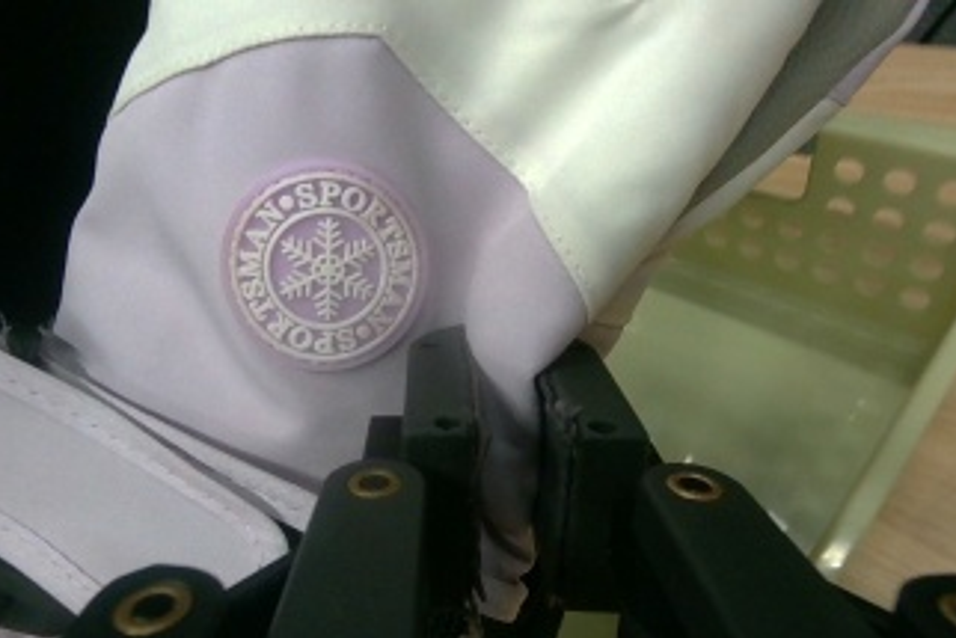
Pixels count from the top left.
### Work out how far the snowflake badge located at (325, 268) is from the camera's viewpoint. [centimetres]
It's about 9.6 cm away.

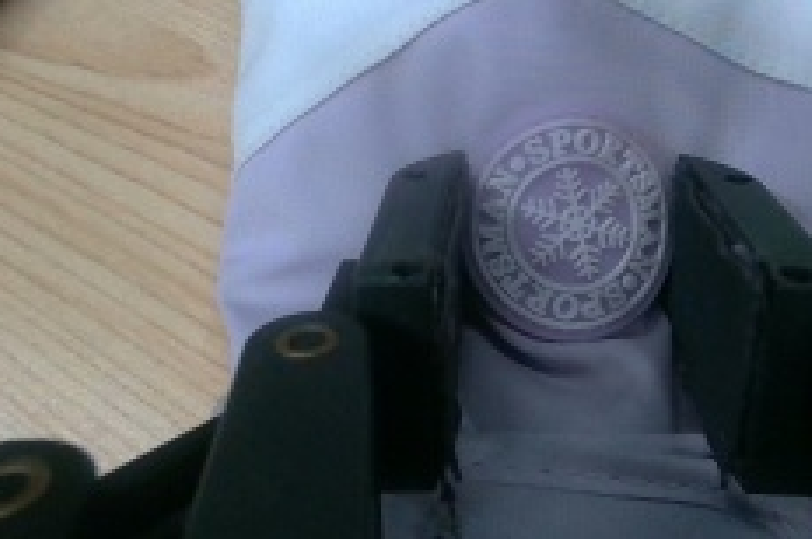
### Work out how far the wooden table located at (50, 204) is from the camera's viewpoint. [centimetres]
It's about 13.6 cm away.

